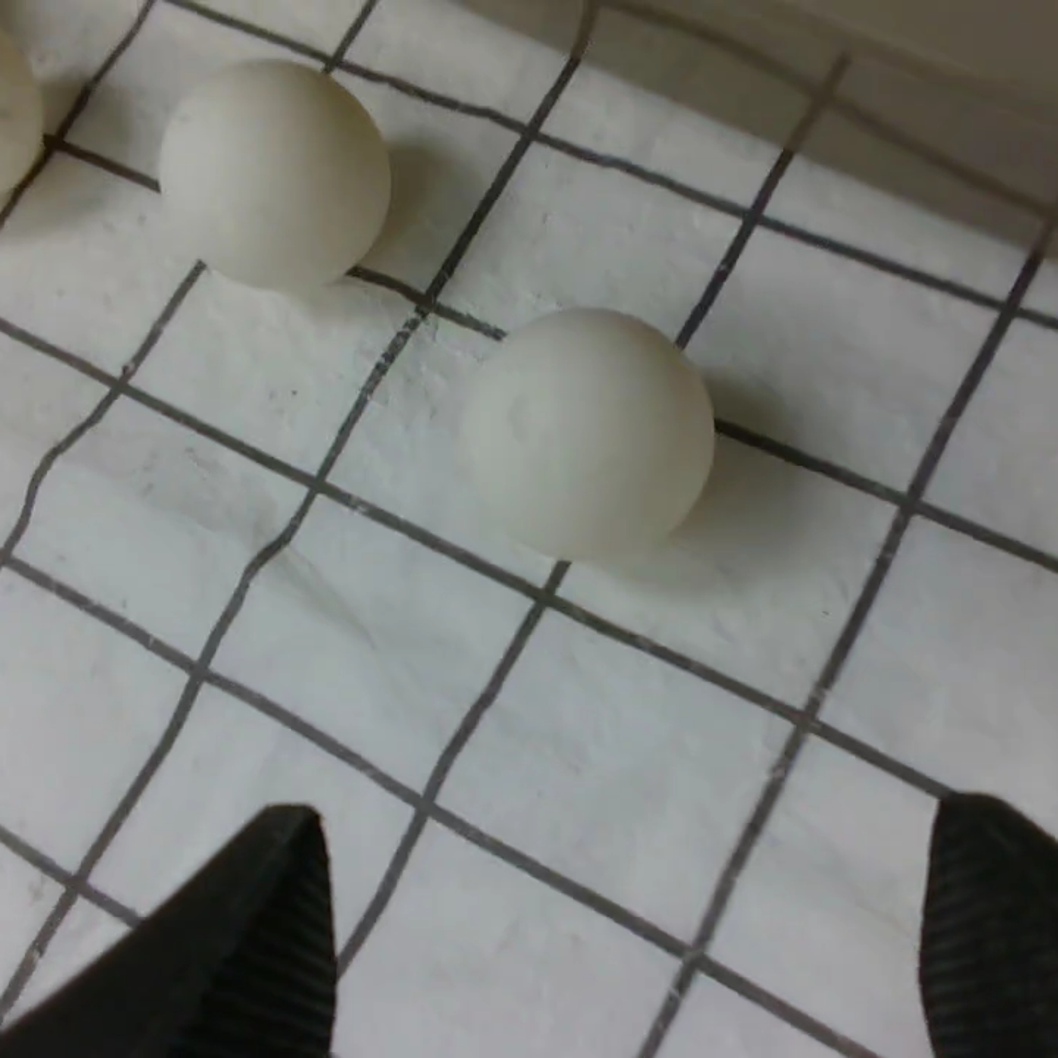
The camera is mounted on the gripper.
(1) Estimate the table tennis ball seen at 272,159's real width, not how big it looks in the image.
A. 2.1 cm B. 9.0 cm C. 1.0 cm D. 4.3 cm
Solution: D
